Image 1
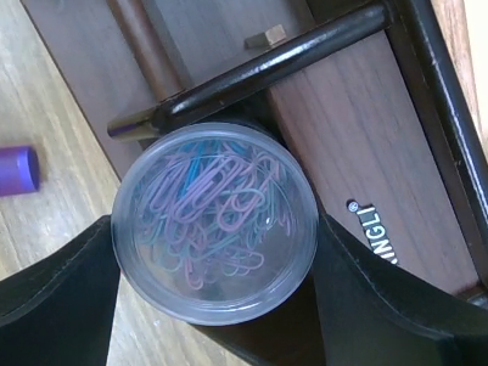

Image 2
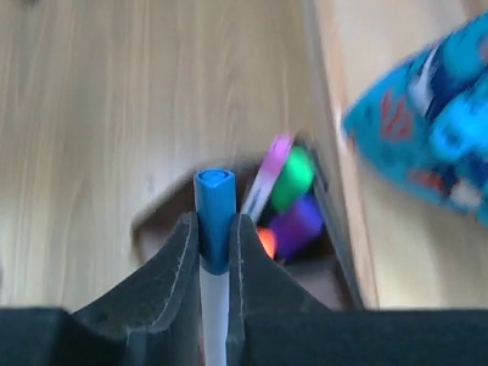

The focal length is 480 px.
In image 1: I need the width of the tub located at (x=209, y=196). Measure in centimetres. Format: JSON {"estimate_cm": 5.9}
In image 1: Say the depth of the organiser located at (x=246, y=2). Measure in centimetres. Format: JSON {"estimate_cm": 17.3}
